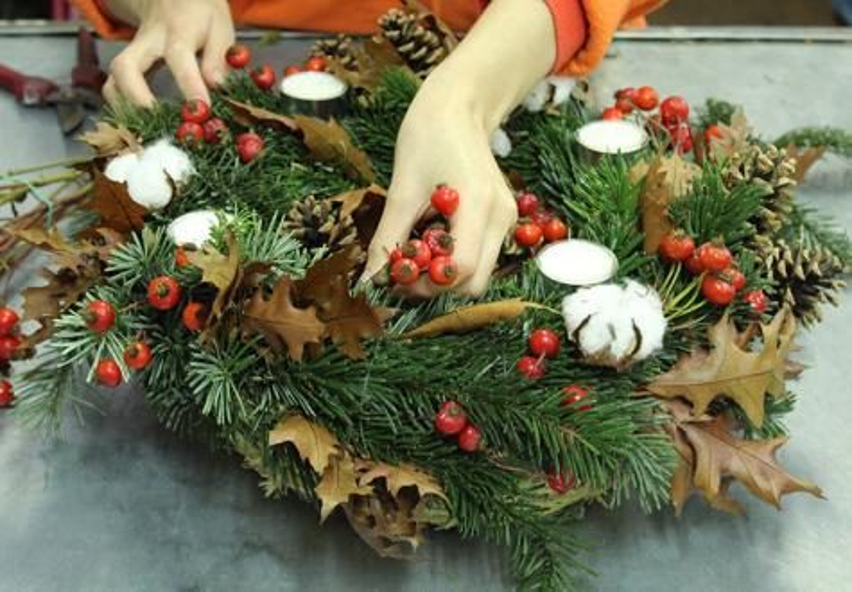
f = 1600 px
> The pine cone at pixel x=804, y=278 from the cluster of red berry at pixel x=664, y=115, distance, in inches?
About 5.9 in
> The white tea light candle at pixel x=576, y=262 and the dried leaf at pixel x=730, y=463: distance, in inches?
About 4.7 in
> please estimate depth for the candle metal cup at pixel x=610, y=139
Give it in inches.
About 33.3 in
> What distance is the cluster of red berry at pixel x=664, y=115 from the camera at, in inches?
About 35.0 in
> How far does the dried leaf at pixel x=730, y=463 lie from the point of view of this shot, in inches?
About 29.0 in
